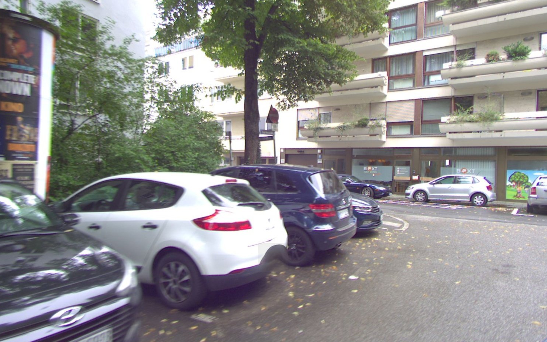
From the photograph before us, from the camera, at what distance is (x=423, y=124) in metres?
22.1

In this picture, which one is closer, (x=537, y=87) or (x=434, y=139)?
(x=537, y=87)

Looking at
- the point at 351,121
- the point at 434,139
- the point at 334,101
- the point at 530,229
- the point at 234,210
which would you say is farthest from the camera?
the point at 334,101

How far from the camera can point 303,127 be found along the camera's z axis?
26.6 metres

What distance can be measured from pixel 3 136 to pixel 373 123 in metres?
19.0

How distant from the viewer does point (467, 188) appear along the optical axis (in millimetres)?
17647

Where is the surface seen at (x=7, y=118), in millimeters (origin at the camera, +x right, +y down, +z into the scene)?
(-4842, -916, 6378)

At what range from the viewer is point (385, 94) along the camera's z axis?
23249 mm

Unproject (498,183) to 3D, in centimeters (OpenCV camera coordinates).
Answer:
(1171, 61, 2002)

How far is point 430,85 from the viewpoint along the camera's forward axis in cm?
2184

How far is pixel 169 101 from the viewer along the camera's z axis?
44.9ft

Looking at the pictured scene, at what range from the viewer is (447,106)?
21689mm

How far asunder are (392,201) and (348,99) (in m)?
9.50

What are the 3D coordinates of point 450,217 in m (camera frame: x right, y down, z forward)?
(5.46, 1.39, 11.81)

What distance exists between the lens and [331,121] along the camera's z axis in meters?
25.8

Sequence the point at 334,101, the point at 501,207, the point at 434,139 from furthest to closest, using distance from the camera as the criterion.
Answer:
the point at 334,101 → the point at 434,139 → the point at 501,207

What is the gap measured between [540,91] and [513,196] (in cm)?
658

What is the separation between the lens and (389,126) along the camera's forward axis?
2350cm

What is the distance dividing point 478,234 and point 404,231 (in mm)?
1579

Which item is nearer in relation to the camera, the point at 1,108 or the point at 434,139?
the point at 1,108

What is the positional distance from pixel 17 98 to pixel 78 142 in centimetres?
386

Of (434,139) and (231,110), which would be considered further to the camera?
(231,110)

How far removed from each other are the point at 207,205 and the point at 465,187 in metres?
16.7
